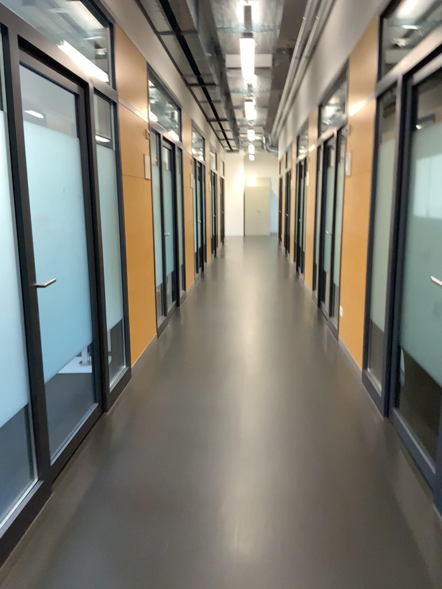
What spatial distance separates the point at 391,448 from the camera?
2787 millimetres

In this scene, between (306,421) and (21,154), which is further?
(306,421)

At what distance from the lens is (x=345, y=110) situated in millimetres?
4371

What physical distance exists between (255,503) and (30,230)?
5.26ft

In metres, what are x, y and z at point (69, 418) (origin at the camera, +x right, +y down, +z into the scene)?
(-0.85, 0.70, 2.73)

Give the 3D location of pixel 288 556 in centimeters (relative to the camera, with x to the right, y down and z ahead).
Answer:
(26, 104, 195)

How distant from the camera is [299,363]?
4.20 metres

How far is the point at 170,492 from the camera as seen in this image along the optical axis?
2369mm

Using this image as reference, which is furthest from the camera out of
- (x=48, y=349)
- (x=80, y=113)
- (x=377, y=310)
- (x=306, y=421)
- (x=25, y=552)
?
(x=377, y=310)

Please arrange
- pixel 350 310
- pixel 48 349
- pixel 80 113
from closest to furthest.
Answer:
pixel 48 349 → pixel 80 113 → pixel 350 310

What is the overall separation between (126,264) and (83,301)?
0.83 metres

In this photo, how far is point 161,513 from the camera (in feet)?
7.27

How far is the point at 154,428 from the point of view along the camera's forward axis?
305cm

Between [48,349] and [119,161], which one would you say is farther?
[119,161]

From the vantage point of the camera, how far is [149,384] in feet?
12.4

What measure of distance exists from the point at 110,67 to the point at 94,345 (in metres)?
1.93

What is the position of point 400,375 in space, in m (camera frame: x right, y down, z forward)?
(1.33, 0.61, 3.66)

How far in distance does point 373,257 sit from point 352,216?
68cm

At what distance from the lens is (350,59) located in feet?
14.0

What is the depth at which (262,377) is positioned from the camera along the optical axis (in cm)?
388

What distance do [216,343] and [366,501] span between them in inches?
103

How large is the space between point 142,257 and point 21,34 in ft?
7.05

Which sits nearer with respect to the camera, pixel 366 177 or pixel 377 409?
pixel 377 409
